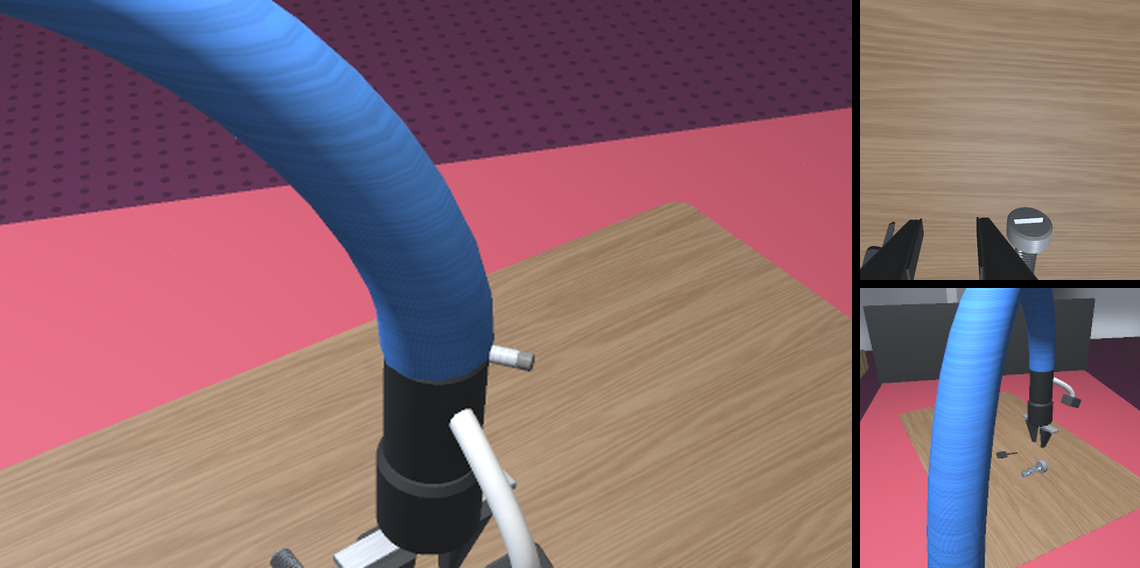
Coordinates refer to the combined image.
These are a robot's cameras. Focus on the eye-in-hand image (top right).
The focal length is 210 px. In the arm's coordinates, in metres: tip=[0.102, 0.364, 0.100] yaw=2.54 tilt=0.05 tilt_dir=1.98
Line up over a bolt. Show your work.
Bolt: at (1028, 233)
Going straight down, the gripper lands at: (951, 182)
Offset right in the picture: about 0.049 m
Offset up in the picture: about -0.024 m
Picture right, in the arm's axes = (cos(yaw), sin(yaw)) = (cos(2.54), sin(2.54)) = (-0.824, 0.566)
Picture up, in the arm's axes = (-sin(yaw), cos(yaw)) = (-0.566, -0.824)
Move = offset right * picture right + offset up * picture up = 0.049 * (-0.824, 0.566) + (-0.024) * (-0.566, -0.824) = (-0.027, 0.048) m
Goal = tip + move = (0.102, 0.364) + (-0.027, 0.048) = (0.075, 0.412) m
Distance to move = sqrt((-0.027)^2 + 0.048^2) = 0.055 m
Lined up before moving (within 0.02 m)? 0.055 >= 0.02, so no
